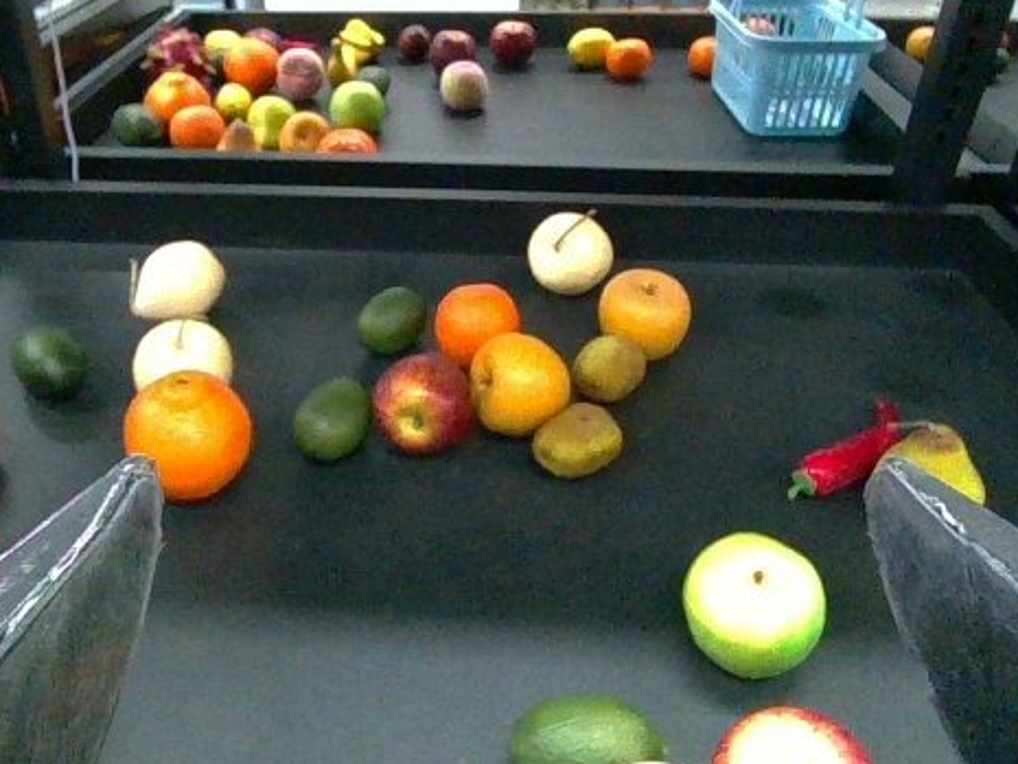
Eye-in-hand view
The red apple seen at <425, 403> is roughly 3.2 inches across.
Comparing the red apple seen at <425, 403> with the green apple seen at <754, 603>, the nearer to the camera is the green apple.
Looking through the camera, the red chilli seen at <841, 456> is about 26.7 inches away.
